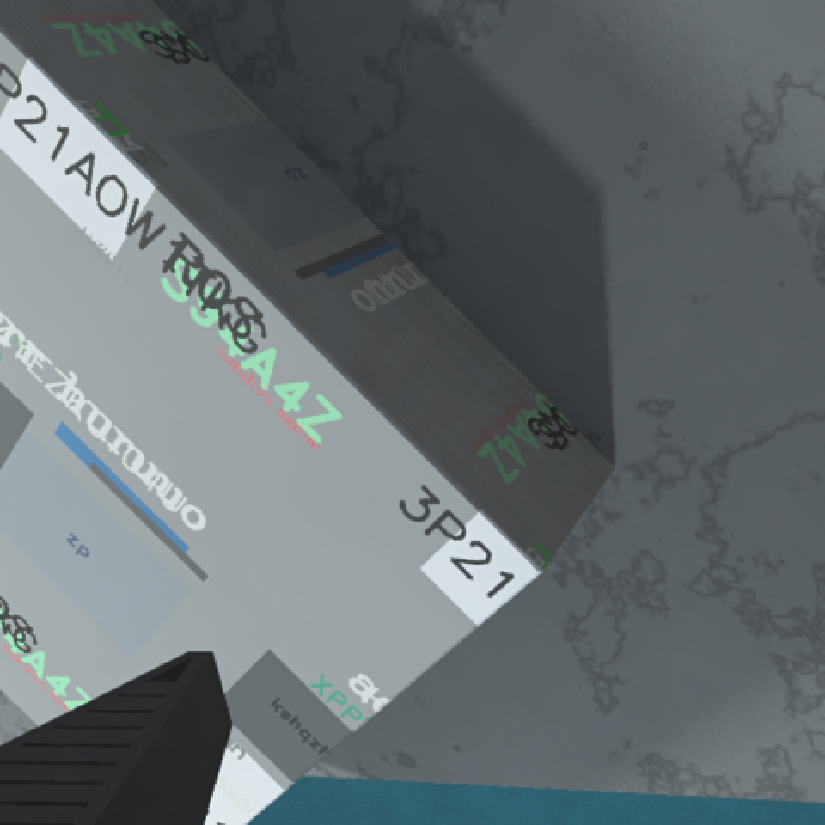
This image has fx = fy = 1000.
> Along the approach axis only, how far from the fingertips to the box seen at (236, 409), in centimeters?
14.2 centimeters.
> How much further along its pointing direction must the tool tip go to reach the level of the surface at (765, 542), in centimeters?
15.7 centimeters.
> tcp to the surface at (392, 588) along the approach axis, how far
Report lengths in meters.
0.120 meters.
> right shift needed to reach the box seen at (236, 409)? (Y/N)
N.
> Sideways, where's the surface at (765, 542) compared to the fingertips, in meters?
0.068 meters to the right.
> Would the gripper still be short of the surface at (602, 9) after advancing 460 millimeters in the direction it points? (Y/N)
N.
